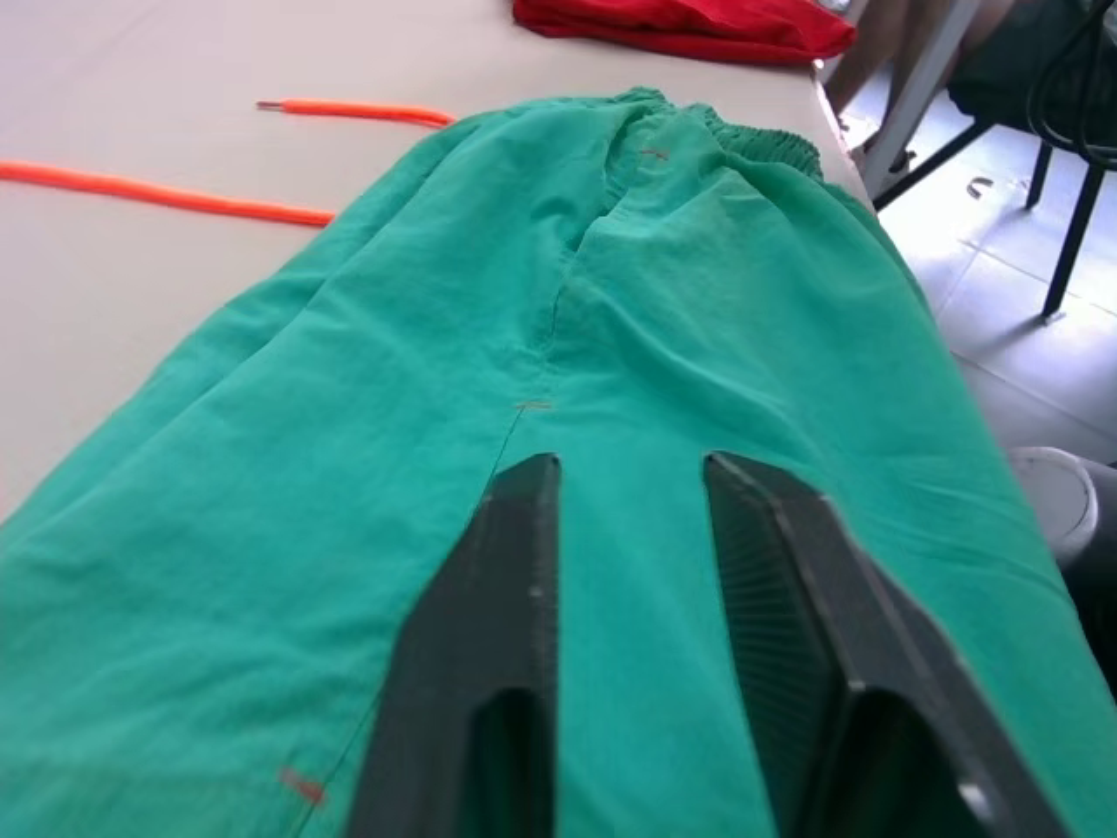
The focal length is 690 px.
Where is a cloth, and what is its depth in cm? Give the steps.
Pixel: (716, 30)
Endpoints: (536, 32), (854, 32)
Size in the image = 854 − 536 = 318 px
Real size ≈ 21.4 cm
Distance from the camera = focal length × real size ÷ size in the image = 690 × 21.4 ÷ 318 = 46.4 cm
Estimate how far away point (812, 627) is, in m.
0.062
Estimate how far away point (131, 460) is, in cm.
16.5
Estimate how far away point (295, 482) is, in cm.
17.4
